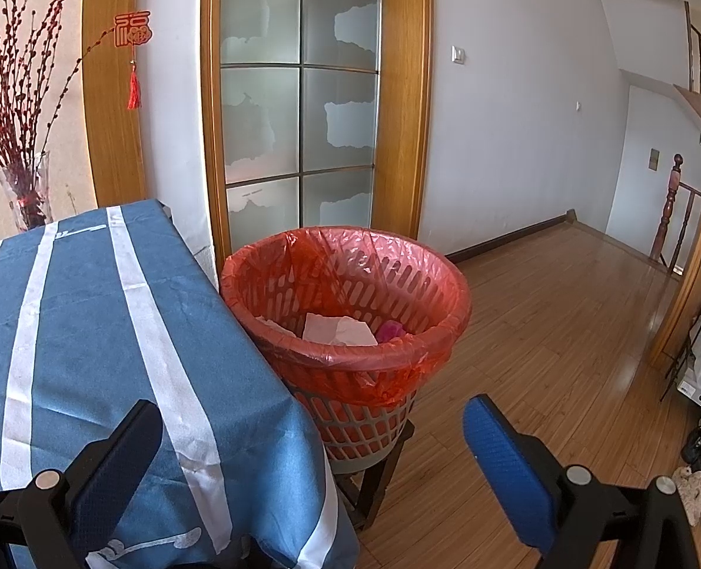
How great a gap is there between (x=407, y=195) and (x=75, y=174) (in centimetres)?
139.9

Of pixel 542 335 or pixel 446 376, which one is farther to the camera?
pixel 542 335

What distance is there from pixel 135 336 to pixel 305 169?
145.1 centimetres

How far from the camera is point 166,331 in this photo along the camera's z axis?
0.915ft

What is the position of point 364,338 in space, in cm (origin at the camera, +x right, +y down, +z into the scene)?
(1.8, 6.8, 46.2)

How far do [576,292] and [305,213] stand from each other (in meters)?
1.741

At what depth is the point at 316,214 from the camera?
175.1 cm

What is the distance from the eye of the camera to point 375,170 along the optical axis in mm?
1837

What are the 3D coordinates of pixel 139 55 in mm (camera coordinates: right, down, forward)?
(-571, -661, 747)

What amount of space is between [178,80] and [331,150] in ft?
2.892

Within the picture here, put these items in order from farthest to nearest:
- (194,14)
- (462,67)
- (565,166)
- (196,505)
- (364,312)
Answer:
(565,166) → (462,67) → (194,14) → (364,312) → (196,505)

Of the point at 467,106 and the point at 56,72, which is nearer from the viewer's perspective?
the point at 56,72

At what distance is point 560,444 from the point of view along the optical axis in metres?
1.035

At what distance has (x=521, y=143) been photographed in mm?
2147

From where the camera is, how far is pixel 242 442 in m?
0.218

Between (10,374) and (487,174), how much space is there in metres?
2.263

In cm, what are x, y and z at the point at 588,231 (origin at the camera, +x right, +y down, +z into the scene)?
(251.6, -56.8, 319.6)

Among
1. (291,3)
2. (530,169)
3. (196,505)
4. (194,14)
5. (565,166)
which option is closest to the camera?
(196,505)

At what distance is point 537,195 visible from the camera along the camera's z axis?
2.578 metres

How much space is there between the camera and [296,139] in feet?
4.949

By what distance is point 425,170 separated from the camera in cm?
168.3

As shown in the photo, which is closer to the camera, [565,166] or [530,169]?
[530,169]

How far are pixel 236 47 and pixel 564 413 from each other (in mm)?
1888
